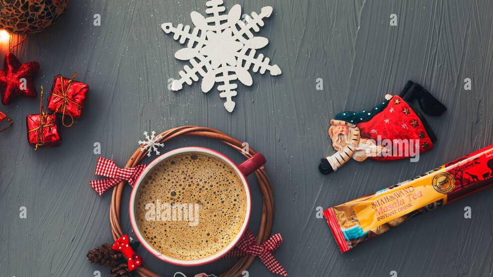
Where along the depth axis is pixel (188, 182), counting from the camera? Tell me briefly.
It's 22.4 inches away.
I want to know how far pixel (180, 77) is from the camera. Tell me briefly.
It's roughly 23.4 inches from the lens.
What's the range from the camera to the wicker wreath? Tell me briefly.
The camera is 22.9 inches from the wicker wreath.
Range to pixel (86, 139)? Tell me briefly.
23.6 inches, roughly.
What's the z-distance of pixel (33, 271) from the camera? Tell me briefly.
23.7 inches.
How long would a straight line from pixel (86, 139) to pixel (188, 182) be? Tell me briefly.
Estimated: 3.6 inches.
